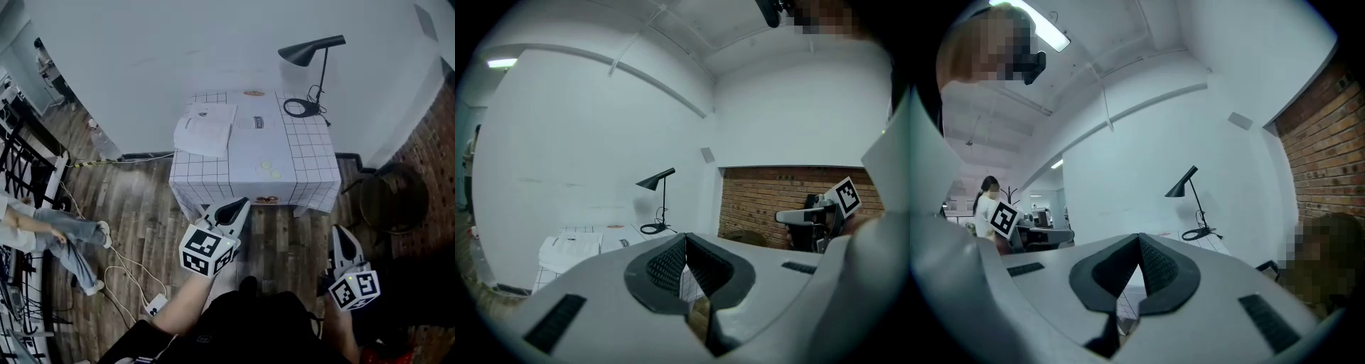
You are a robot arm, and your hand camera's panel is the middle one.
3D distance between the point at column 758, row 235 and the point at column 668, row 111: 173.1cm.
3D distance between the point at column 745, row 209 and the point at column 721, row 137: 102.9cm.
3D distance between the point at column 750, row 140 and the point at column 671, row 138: 94.6cm.
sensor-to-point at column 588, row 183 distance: 62.2cm.
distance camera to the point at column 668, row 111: 105.1cm.
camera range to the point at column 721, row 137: 141.6cm.
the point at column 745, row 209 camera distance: 123.1cm.
